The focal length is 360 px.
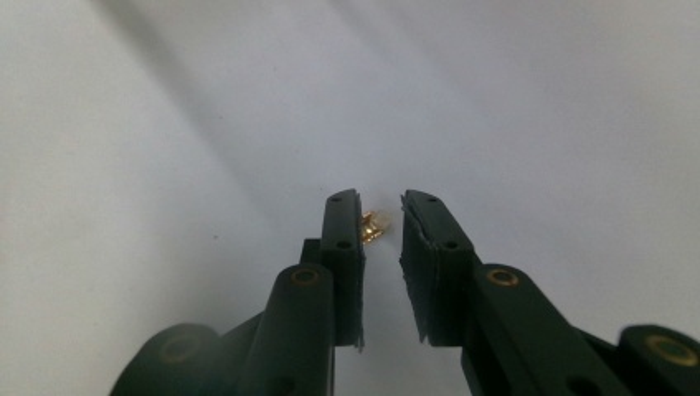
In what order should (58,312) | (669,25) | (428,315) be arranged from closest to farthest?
1. (428,315)
2. (669,25)
3. (58,312)

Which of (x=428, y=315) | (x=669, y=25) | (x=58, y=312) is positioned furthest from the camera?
(x=58, y=312)

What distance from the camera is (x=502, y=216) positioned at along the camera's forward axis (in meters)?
0.126

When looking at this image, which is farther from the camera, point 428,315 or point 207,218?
point 207,218

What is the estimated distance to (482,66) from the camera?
127mm

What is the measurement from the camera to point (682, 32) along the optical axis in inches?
4.77

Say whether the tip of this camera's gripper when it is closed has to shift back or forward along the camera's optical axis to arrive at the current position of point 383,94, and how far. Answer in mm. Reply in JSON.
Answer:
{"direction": "forward", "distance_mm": 18}

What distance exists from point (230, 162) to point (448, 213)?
0.086 metres

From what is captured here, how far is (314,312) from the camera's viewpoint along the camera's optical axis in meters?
0.060

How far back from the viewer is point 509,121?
0.126 meters

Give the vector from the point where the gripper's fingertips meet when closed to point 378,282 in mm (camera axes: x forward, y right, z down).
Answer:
(18, 2, 24)

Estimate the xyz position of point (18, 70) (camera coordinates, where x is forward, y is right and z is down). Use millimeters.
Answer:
(145, -134, -52)

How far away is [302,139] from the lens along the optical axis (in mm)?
133

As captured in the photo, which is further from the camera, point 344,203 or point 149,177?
point 149,177

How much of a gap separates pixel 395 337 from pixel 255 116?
0.097 m

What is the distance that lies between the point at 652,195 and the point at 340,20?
0.125 m

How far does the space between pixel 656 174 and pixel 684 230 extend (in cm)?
2.1

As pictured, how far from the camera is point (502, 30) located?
127mm

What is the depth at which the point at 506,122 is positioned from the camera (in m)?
0.126

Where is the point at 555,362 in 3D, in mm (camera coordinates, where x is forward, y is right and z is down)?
(49, 29, 23)

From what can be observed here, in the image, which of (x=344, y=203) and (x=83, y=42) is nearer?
(x=344, y=203)

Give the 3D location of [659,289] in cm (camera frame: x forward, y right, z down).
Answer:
(12.1, 10.6, 3.1)

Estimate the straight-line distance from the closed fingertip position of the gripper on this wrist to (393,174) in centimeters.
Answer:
2.4

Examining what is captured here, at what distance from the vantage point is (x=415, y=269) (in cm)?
8.8

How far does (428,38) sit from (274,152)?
70mm

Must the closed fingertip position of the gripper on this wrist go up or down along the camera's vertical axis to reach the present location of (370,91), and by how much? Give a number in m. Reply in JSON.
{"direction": "up", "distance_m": 0.045}
